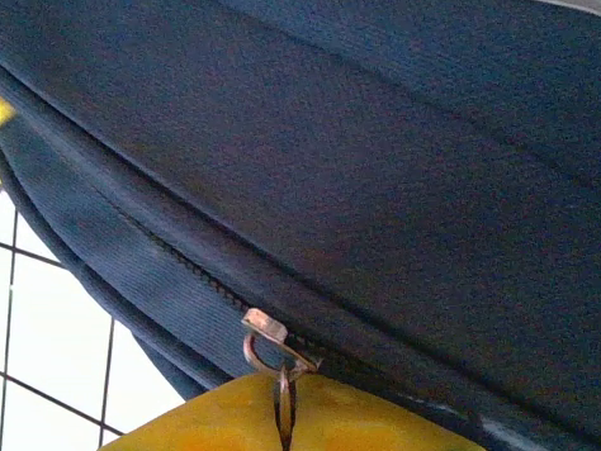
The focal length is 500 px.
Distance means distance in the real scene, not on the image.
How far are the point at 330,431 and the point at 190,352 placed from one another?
0.046m

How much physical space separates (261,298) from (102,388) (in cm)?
29.7

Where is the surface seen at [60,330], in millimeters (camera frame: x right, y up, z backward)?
(-169, -73, -342)

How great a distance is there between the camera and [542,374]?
0.073 meters

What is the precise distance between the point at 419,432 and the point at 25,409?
0.385 meters

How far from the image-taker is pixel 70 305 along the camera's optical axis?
1.103 ft

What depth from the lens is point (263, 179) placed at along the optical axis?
0.085 meters

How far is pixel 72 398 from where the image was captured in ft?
1.124

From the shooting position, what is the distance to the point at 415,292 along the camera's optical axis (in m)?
0.078

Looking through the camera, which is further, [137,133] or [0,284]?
[0,284]

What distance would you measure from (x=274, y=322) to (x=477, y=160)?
0.135 ft

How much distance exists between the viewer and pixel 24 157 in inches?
5.00

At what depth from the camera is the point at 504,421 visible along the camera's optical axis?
2.78 inches

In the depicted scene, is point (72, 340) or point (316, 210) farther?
point (72, 340)

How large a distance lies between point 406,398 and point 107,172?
2.49 inches

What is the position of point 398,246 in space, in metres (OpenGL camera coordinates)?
(0.015, -0.003, -0.080)

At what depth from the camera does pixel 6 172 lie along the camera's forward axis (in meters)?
0.130

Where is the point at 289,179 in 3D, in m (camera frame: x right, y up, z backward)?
(-0.002, 0.008, -0.084)

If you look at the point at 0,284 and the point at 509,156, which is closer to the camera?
the point at 509,156

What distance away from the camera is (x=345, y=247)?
0.266 ft

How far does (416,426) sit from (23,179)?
0.114 metres
